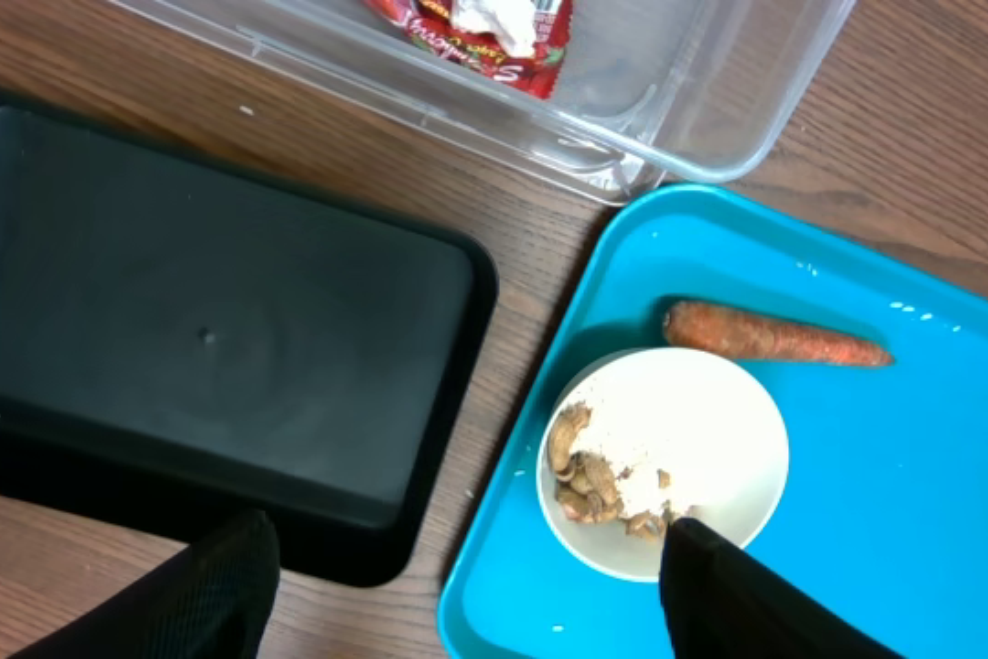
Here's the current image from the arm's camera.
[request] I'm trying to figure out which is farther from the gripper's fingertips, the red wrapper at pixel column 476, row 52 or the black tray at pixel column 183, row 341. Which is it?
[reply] the black tray
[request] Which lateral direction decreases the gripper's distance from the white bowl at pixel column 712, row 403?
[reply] right
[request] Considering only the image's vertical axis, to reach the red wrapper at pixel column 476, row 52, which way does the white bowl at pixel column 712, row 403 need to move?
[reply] up
